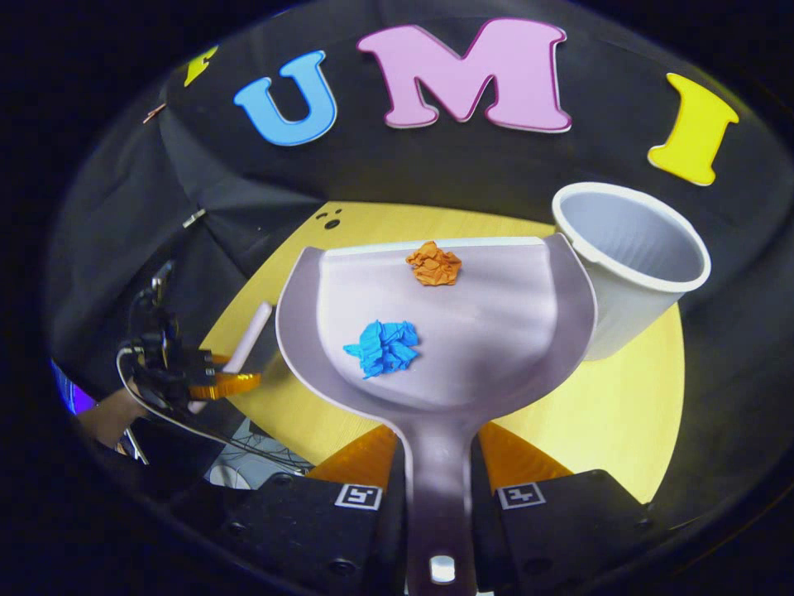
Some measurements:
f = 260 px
The orange paper ball at pixel (x=435, y=263) is how far from the camera?
Options: 0.179 m | 0.115 m
0.179 m
The blue paper ball at pixel (x=383, y=348) is how far from the camera?
Options: 0.161 m | 0.226 m | 0.449 m | 0.319 m
0.161 m
The pale dustpan at pixel (x=485, y=330) is how far from the camera?
Options: 0.042 m | 0.066 m | 0.104 m | 0.164 m
0.164 m
Jaw opening for the blue paper ball at pixel (x=383, y=348)?
Options: 0.046 m | 0.065 m | 0.023 m | 0.032 m
0.046 m
